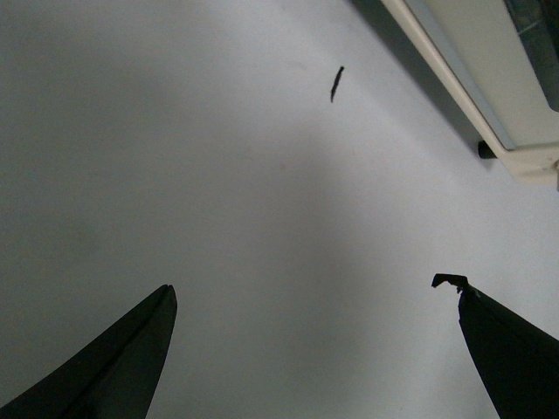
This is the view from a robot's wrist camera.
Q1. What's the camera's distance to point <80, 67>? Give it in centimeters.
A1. Approx. 10.8 centimeters

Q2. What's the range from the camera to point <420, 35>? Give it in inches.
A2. Approx. 7.0 inches

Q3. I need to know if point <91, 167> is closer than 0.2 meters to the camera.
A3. Yes

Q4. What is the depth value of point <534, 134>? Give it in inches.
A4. Approx. 9.1 inches

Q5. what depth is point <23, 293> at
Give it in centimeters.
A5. Approx. 9.9 centimeters

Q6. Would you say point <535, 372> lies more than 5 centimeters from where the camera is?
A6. Yes

